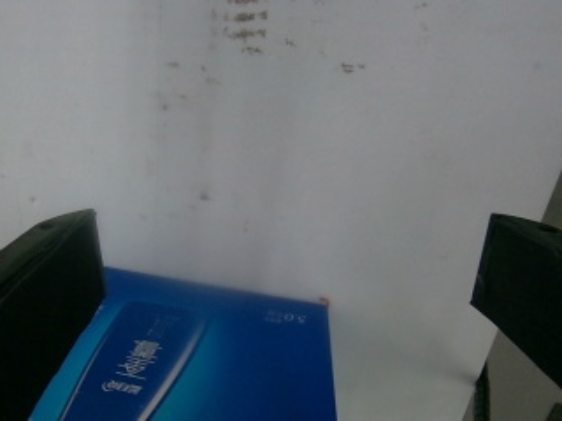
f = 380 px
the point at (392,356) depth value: 34.8 cm.
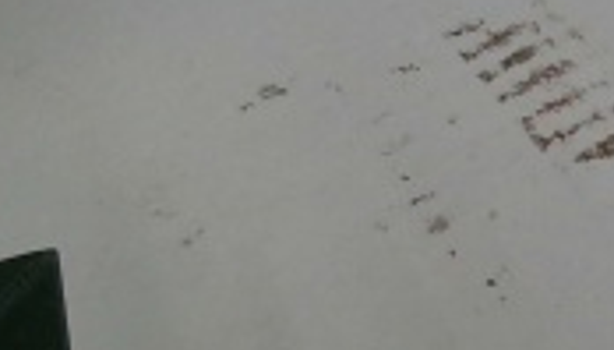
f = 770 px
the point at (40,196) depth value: 23.4 cm.
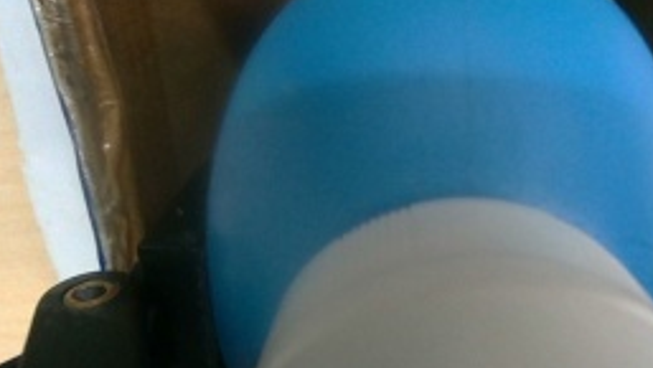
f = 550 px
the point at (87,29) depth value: 7.2 cm.
